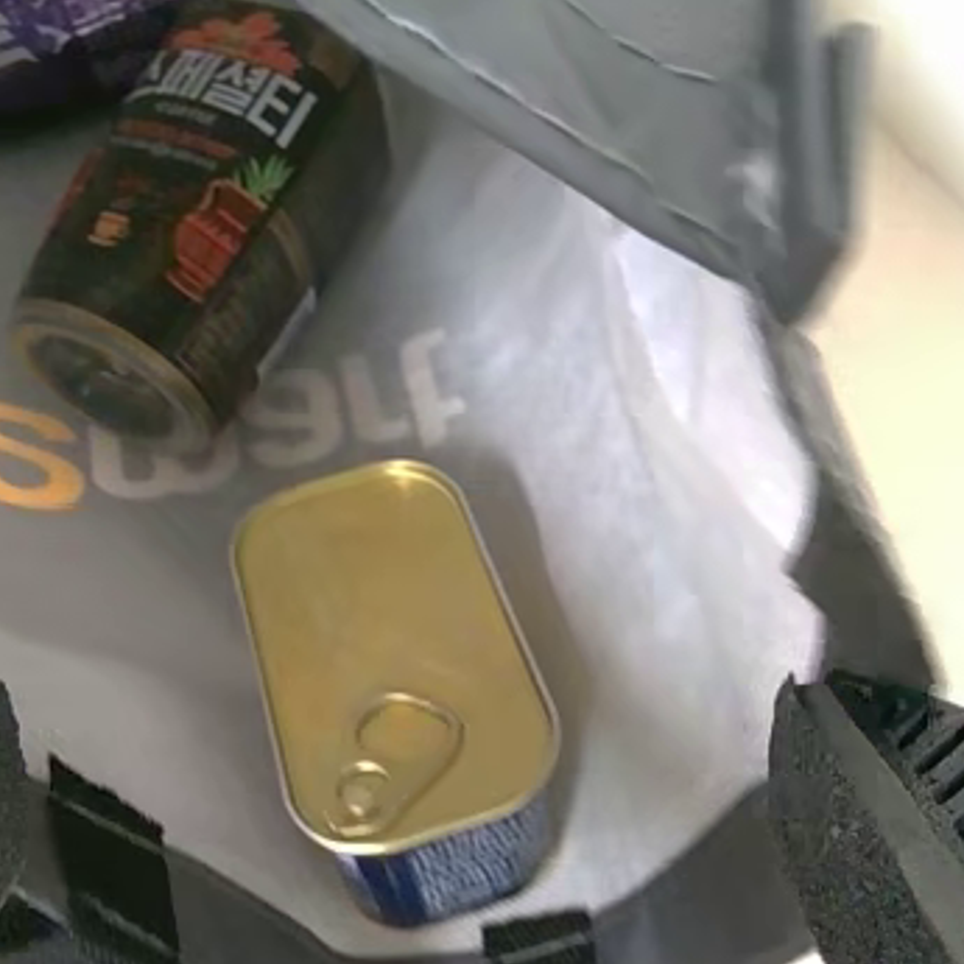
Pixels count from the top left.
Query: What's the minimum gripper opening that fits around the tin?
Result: 5.6cm.
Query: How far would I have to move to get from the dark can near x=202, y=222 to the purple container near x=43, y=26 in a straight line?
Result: 12.9cm.
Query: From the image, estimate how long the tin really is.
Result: 10.7cm.
